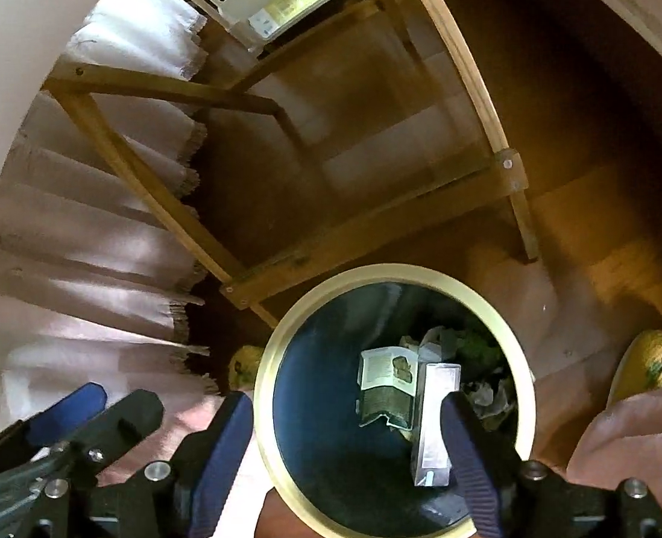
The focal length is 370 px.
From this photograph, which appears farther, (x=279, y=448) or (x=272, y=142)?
(x=272, y=142)

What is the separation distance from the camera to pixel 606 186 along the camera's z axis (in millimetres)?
413

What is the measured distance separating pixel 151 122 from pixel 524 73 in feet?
2.406

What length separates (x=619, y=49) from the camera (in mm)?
245

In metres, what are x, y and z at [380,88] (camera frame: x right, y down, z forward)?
(0.091, -0.354, 0.659)

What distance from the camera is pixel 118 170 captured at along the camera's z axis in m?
0.390

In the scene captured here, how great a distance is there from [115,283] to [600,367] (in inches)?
28.50

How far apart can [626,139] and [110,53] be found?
1016mm

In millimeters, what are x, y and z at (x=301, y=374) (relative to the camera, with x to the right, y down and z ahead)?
(-30, 104, 357)

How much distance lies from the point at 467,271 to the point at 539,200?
0.150 m

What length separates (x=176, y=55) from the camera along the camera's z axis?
0.874 metres

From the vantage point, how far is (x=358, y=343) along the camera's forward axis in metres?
0.423

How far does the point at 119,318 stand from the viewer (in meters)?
0.529

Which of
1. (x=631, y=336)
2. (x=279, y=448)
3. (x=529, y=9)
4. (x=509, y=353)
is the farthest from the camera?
(x=529, y=9)

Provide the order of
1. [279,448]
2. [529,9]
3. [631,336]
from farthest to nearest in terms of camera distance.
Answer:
1. [529,9]
2. [631,336]
3. [279,448]

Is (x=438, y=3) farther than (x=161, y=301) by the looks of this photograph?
No

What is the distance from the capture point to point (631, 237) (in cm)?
38.3

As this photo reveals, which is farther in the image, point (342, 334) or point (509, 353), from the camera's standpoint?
point (342, 334)

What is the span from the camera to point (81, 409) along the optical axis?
161mm

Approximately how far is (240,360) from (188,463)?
1.805 ft

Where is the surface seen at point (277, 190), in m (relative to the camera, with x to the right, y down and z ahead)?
(-0.106, -0.157, 0.724)

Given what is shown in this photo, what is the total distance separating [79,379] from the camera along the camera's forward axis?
0.409 metres

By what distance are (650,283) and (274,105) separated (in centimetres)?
78.6
